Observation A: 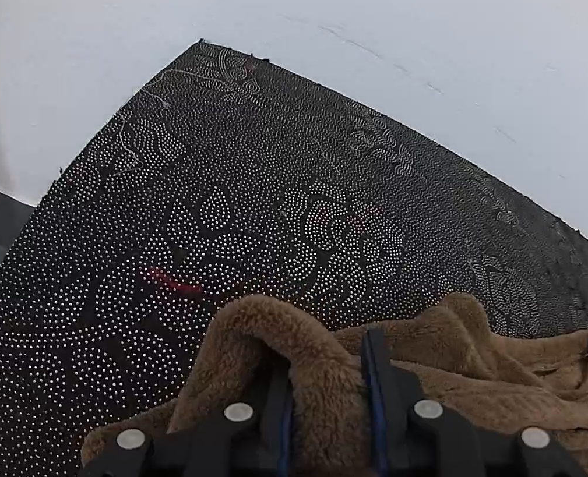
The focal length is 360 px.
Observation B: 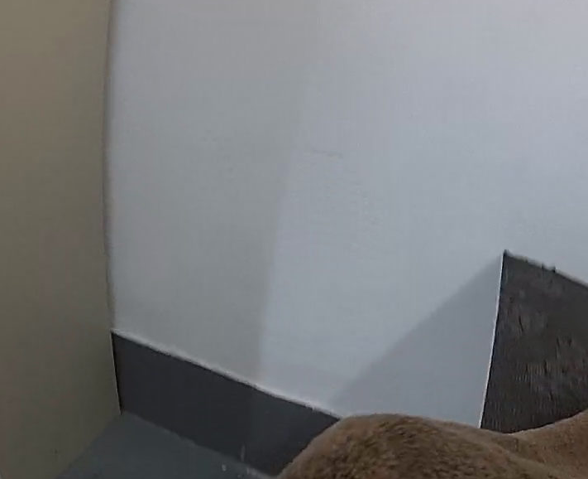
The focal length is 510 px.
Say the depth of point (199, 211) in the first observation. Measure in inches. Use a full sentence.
Relative to the camera, point (199, 211) in the first observation sits at a depth of 7.6 inches.

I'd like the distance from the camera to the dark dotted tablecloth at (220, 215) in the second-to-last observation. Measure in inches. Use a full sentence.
The depth at the dark dotted tablecloth at (220, 215) in the second-to-last observation is 7.8 inches.

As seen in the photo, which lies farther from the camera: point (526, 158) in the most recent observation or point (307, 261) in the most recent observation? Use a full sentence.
Of the two, point (526, 158) in the most recent observation and point (307, 261) in the most recent observation, the farther is point (307, 261) in the most recent observation.

